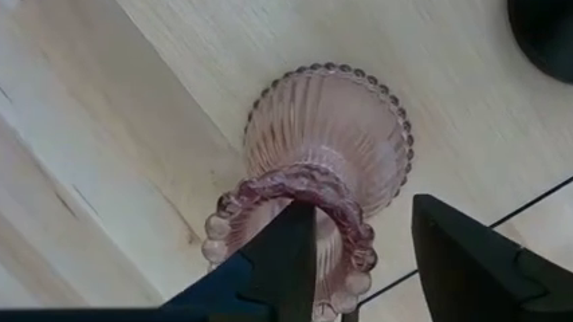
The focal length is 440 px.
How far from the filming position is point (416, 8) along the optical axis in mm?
161

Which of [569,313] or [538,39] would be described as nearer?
[569,313]

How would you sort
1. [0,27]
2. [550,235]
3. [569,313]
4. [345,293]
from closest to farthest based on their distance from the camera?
[569,313]
[345,293]
[550,235]
[0,27]

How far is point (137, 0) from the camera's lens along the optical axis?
0.591ft

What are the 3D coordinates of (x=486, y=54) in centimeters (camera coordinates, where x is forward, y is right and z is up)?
(16.0, 7.6, 4.1)

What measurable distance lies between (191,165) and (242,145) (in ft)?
0.22

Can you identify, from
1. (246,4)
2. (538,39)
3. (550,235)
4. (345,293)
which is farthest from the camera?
(550,235)

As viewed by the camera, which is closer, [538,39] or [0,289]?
[538,39]

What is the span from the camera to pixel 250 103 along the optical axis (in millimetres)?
184

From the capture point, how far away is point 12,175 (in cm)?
27.2

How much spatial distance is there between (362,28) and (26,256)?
24.9 cm

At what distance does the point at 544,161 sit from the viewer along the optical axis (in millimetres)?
167

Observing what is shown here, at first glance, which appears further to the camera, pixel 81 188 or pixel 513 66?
pixel 81 188

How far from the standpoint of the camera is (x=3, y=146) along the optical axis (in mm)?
267

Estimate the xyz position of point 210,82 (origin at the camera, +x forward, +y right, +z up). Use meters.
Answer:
(0.185, -0.031, 0.032)

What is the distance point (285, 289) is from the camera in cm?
6.4

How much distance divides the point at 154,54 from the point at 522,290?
0.543ft

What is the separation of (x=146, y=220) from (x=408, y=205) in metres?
0.15

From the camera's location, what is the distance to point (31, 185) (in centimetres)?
27.1

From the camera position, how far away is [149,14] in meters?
0.18

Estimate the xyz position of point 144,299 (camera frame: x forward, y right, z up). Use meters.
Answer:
(0.279, -0.086, -0.084)

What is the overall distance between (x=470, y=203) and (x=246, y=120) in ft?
0.33
